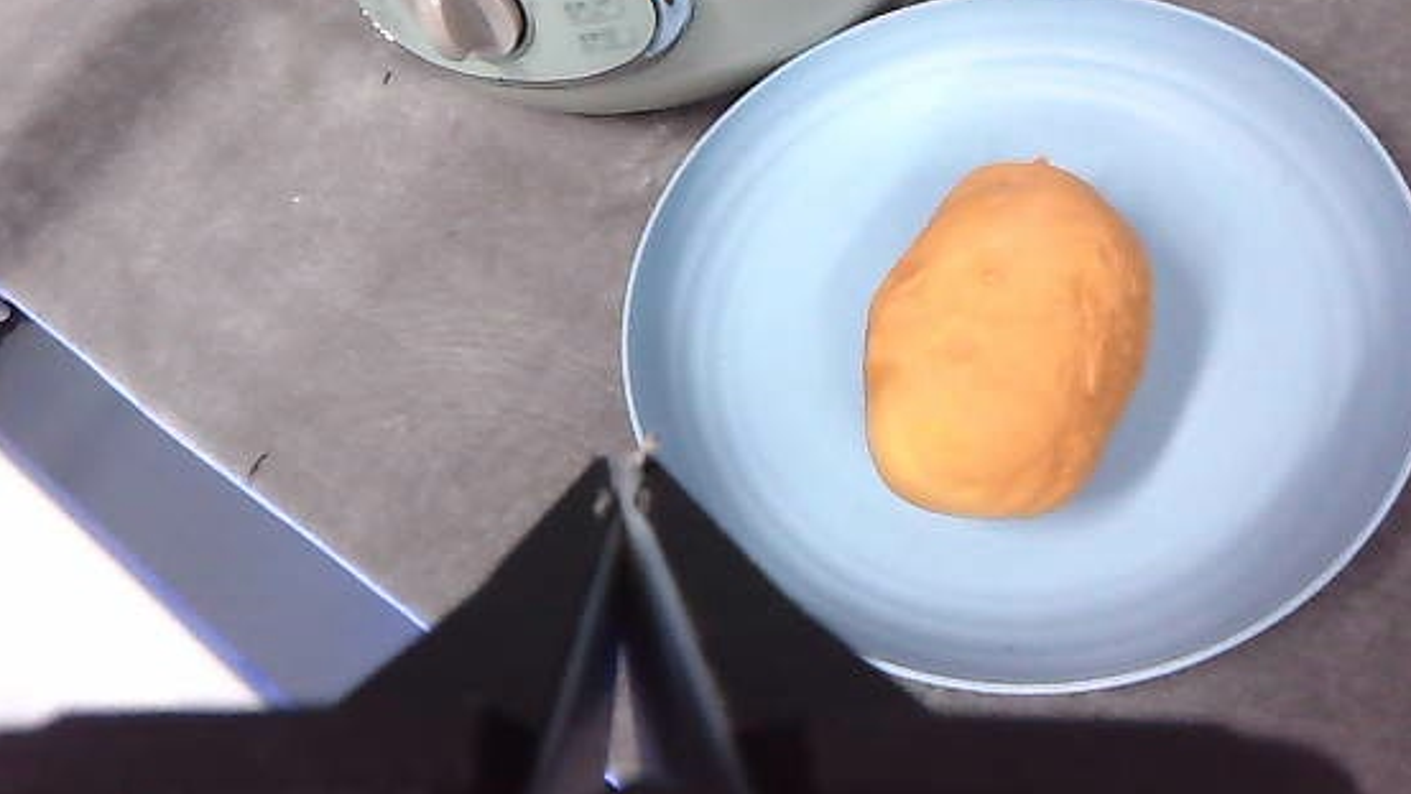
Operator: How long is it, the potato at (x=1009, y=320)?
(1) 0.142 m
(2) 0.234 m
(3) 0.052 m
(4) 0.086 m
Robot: (4) 0.086 m
